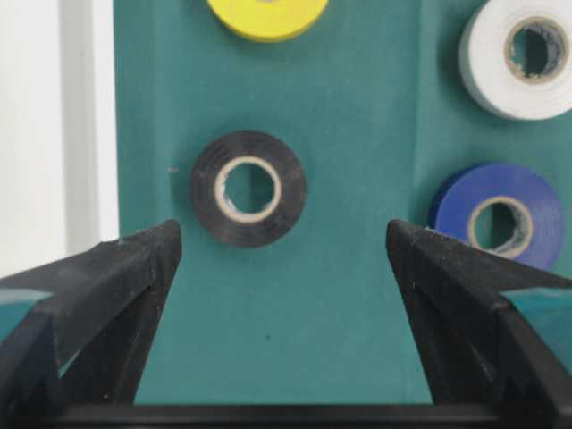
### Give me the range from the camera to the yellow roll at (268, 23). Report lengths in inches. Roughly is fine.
In camera coordinates, the yellow roll at (268, 23) has a depth of 12in.

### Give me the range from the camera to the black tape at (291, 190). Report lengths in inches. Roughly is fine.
In camera coordinates, the black tape at (291, 190) has a depth of 13in.

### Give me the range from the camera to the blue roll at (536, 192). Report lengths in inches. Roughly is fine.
In camera coordinates, the blue roll at (536, 192) has a depth of 13in.

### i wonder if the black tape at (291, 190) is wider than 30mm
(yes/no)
Yes.

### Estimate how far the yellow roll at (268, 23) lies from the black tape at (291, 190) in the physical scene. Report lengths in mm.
A straight line from the black tape at (291, 190) to the yellow roll at (268, 23) would be 93mm long.

